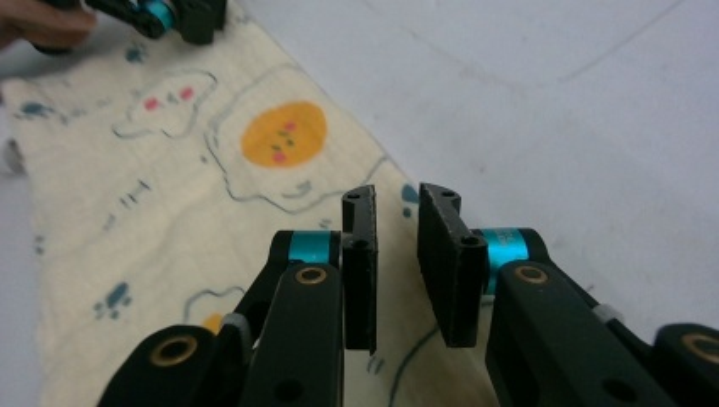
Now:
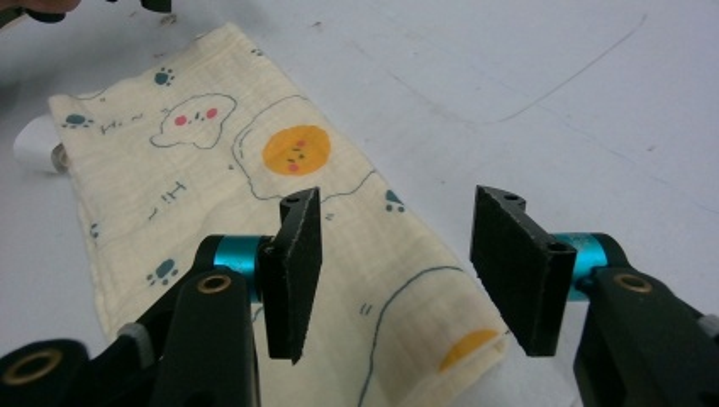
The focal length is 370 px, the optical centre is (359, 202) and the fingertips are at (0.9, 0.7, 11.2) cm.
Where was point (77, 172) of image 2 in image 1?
[30, 171]
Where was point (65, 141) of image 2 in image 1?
[18, 135]
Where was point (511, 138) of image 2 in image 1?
[577, 102]
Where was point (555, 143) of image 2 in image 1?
[645, 106]
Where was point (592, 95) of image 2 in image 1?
[700, 34]
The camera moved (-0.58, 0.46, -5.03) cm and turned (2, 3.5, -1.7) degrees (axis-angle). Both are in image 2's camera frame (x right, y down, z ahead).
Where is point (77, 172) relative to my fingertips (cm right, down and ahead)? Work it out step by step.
Match in image 1: (30, 171)
Lens distortion: small
With the camera's turn undone = (30, 171) rotated by (-2, -3.5, 1.7) degrees = (-11, 172)
Disparity in x = -11 - 77 = -88 px
Pixels from centre = -11 - 359 = -370 px
Depth = (focal length · move right - pixels from centre · move ahead) / disparity = (370 · (-0.58) - (-370) · (-5.03)) / (-88) = (-214.6 - 1861.1) / (-88) = -2075.7 / (-88) = 23.6 cm
Right of the camera ≈ -18.2 cm
Down from the camera ≈ -2.0 cm
From the fingertips = (right, down, depth) - fingertips = (-18.2, -2.0, 23.6) - (0.9, 0.7, 11.2) = (-19.1, -2.7, 12.4) cm
If I closed now, would that point be between the fingertips? no
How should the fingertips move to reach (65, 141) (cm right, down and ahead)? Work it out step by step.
Match in image 1: (18, 135)
Lens distortion: small
With the camera's turn undone = (18, 135) rotated by (-2, -3.5, 1.7) degrees = (-22, 134)
Disparity in x = -22 - 65 = -87 px
Pixels from centre = -22 - 359 = -381 px
Depth = (focal length · move right - pixels from centre · move ahead) / disparity = (370 · (-0.58) - (-381) · (-5.03)) / (-87) = (-214.6 - 1916.43) / (-87) = -2131.03 / (-87) = 24.5 cm
Right of the camera ≈ -19.7 cm
Down from the camera ≈ -4.1 cm
From the fingertips = (right, down, depth) - fingertips = (-19.7, -4.1, 24.5) - (0.9, 0.7, 11.2) = (-20.6, -4.8, 13.3) cm
If I closed now, would that point be between the fingertips? no
